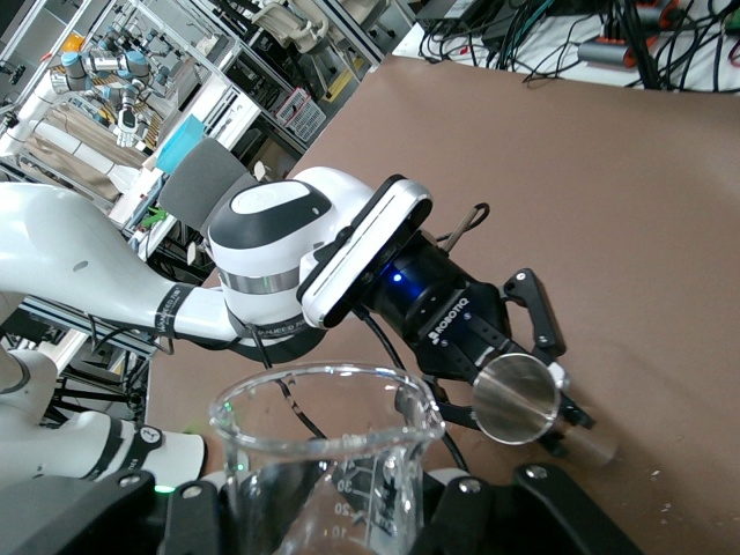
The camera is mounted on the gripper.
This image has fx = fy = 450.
which is deeper the point at column 670, row 489 or the point at column 199, row 415
Answer:
The point at column 199, row 415.
which is deeper the point at column 656, row 215 or the point at column 281, row 522
Answer:
The point at column 656, row 215.
which is deeper the point at column 290, row 537 or the point at column 716, row 64
Answer:
The point at column 716, row 64.
Distance of the point at column 337, row 519 from the lens? No need to be exact.
Answer:
~10 cm.
